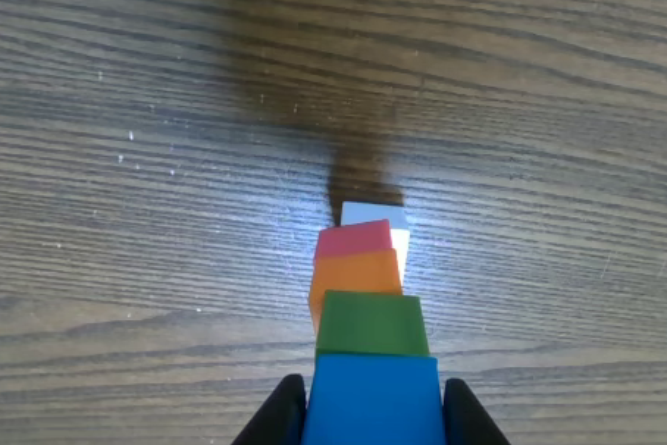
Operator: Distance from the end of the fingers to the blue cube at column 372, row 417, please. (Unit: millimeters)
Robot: 14 millimeters.
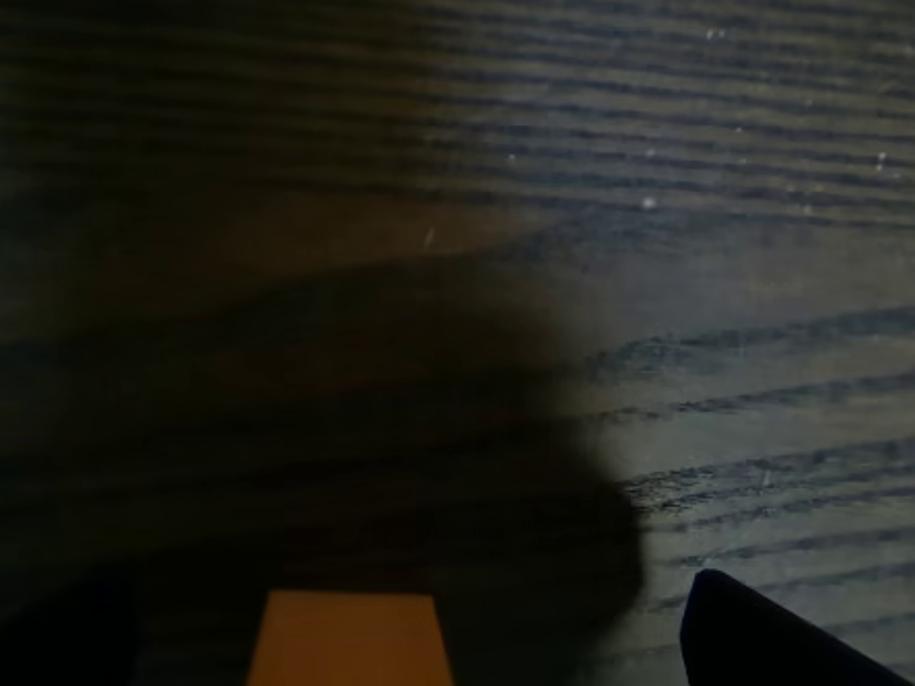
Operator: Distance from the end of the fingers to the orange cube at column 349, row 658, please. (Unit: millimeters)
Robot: 14 millimeters.
